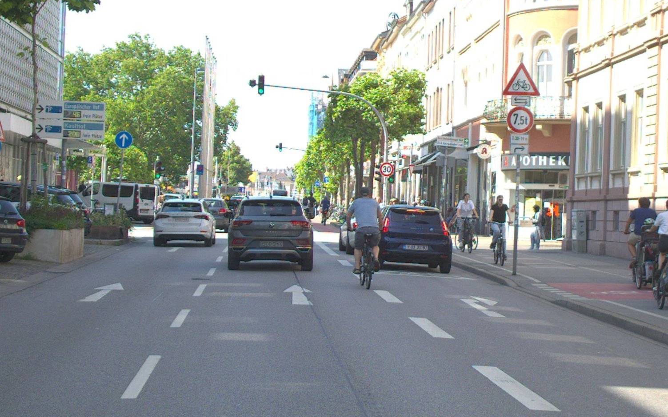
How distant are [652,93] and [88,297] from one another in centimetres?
2457

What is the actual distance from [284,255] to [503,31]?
42564 mm

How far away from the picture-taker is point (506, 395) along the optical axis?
40.8ft

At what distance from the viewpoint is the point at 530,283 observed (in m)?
30.6

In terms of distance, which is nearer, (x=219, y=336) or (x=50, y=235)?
(x=219, y=336)

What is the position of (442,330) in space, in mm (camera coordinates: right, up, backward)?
(1315, -1476, -18501)

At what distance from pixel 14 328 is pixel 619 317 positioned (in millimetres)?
9256

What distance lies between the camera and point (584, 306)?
24.5 meters

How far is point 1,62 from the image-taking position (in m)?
69.5

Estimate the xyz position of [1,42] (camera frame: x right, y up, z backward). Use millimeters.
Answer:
(-15119, 7485, -69451)

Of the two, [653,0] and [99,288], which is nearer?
[99,288]

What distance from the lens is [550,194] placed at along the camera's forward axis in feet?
214

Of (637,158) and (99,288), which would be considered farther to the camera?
(637,158)

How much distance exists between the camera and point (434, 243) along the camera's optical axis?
3403cm

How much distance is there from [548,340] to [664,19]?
24930mm

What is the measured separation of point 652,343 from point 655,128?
24827 millimetres

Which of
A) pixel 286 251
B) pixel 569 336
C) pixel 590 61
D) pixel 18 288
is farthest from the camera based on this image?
pixel 590 61

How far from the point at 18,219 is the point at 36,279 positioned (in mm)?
4013

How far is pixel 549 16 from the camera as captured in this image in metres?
64.1

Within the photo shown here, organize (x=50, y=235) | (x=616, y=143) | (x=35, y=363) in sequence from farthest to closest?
(x=616, y=143), (x=50, y=235), (x=35, y=363)

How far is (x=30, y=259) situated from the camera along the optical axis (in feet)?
106

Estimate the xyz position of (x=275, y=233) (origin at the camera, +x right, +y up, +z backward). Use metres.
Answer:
(-1.18, -0.51, -30.74)

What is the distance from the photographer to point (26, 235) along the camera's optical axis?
3076 cm
